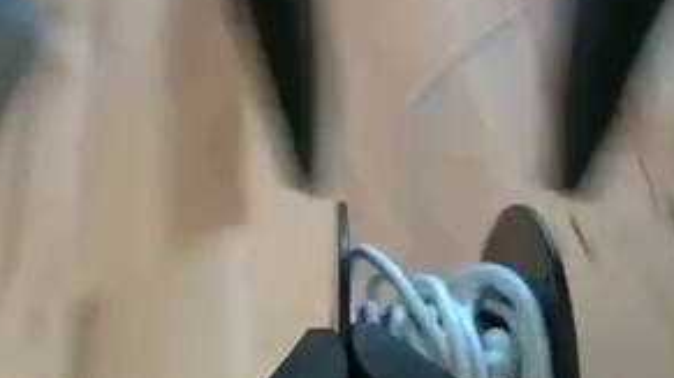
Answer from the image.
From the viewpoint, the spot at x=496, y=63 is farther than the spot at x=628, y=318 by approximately 2.0 inches.
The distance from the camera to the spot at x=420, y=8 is 11.2 inches.
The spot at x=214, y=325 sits 10.1 inches from the camera.
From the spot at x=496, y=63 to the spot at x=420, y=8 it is 1.8 inches.
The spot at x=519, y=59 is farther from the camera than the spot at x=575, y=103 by 4.9 inches.
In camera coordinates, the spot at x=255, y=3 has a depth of 4.7 inches.
